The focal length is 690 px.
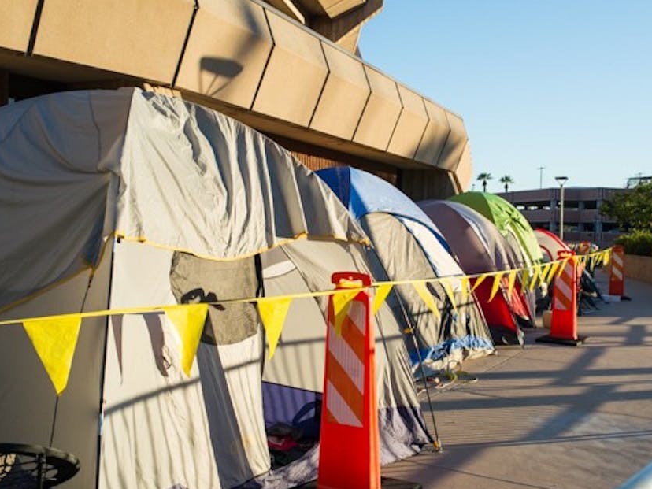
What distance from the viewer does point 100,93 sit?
525 centimetres

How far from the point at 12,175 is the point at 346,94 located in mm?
10917

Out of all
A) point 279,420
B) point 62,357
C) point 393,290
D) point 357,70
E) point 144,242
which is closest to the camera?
point 62,357

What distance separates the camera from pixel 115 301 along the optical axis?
14.6 ft

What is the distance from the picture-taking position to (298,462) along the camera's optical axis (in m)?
5.78

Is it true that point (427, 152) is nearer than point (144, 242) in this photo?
No

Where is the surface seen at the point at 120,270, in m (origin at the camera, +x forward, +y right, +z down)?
(4.58, -1.36, 0.17)

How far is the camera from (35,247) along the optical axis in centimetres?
452

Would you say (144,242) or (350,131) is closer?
(144,242)

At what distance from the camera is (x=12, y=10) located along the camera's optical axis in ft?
25.7

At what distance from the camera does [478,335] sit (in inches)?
435

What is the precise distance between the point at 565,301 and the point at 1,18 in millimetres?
10121

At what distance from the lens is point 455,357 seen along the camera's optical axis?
1026 centimetres

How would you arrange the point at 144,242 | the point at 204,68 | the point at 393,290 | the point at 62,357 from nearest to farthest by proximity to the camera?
1. the point at 62,357
2. the point at 144,242
3. the point at 393,290
4. the point at 204,68

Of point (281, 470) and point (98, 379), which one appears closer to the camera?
point (98, 379)

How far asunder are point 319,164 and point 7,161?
1170 cm

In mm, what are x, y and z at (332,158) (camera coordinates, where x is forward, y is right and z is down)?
(17081, 167, -2127)

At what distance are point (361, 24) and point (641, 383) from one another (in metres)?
14.2

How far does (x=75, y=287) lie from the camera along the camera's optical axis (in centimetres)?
464

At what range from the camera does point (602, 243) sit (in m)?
64.4

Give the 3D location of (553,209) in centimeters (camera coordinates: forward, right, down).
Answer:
(7830, 2610, -406)

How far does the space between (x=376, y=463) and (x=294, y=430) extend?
1.74 metres

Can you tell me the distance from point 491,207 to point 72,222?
12280mm
